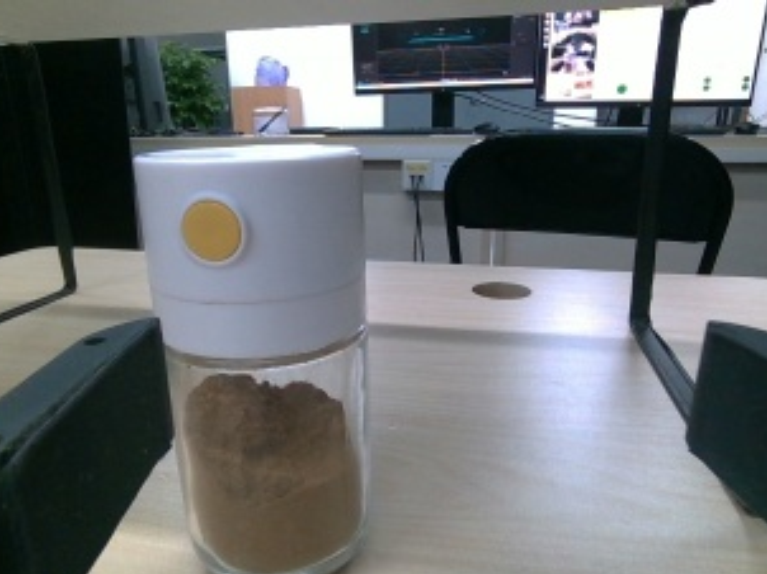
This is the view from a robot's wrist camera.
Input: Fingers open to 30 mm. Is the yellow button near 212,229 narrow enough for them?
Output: Yes.
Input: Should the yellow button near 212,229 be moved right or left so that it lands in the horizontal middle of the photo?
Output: right
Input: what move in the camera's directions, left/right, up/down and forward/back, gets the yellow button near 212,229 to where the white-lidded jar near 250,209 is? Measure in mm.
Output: right 9, then up 5, then back 1
